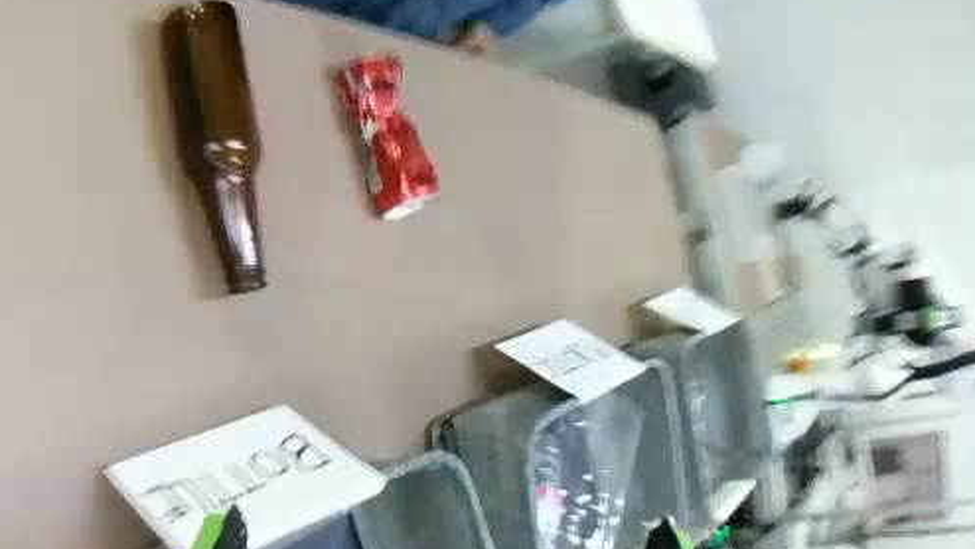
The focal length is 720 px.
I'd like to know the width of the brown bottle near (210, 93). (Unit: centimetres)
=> approximately 5.1 centimetres
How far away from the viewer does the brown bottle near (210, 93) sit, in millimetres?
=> approximately 416 millimetres
